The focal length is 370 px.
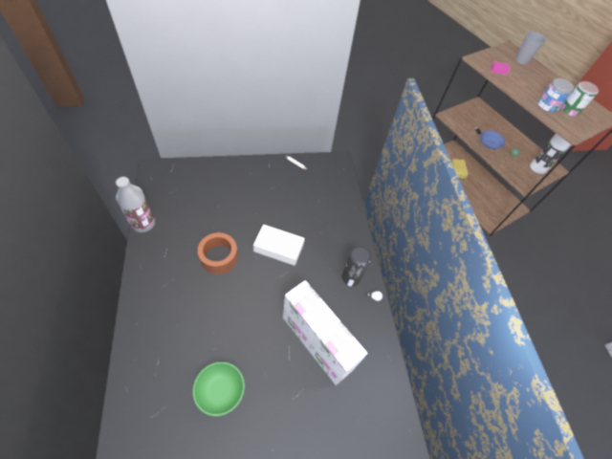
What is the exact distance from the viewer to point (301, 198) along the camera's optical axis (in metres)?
1.181

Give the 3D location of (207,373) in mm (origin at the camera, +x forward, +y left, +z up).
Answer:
(863, 226, -332)

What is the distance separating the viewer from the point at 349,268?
96.0cm

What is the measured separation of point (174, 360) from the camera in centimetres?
89.0

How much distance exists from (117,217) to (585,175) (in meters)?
2.601

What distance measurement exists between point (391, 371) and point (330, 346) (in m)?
0.230

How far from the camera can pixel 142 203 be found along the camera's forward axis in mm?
991

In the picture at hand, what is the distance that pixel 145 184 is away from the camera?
116.1 cm

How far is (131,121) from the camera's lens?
2141mm

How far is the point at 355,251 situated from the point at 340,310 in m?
0.170

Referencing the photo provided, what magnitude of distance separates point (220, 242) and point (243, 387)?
39.4 centimetres

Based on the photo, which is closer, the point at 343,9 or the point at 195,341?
the point at 195,341

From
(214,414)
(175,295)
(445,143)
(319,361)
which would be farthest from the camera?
(445,143)

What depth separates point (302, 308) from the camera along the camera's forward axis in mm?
825

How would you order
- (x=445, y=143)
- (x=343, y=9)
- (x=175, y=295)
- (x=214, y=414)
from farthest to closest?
(x=445, y=143) > (x=343, y=9) > (x=175, y=295) > (x=214, y=414)

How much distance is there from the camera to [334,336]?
79.7 cm

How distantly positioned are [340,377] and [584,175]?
219.2 cm

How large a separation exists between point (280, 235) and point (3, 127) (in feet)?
2.274

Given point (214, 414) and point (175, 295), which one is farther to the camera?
point (175, 295)

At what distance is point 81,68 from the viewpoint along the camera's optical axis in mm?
2357

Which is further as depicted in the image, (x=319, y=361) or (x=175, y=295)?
(x=175, y=295)

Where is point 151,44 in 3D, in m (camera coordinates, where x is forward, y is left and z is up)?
(1.161, 0.479, 0.574)

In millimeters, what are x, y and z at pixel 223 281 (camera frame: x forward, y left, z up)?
(1008, 222, -140)
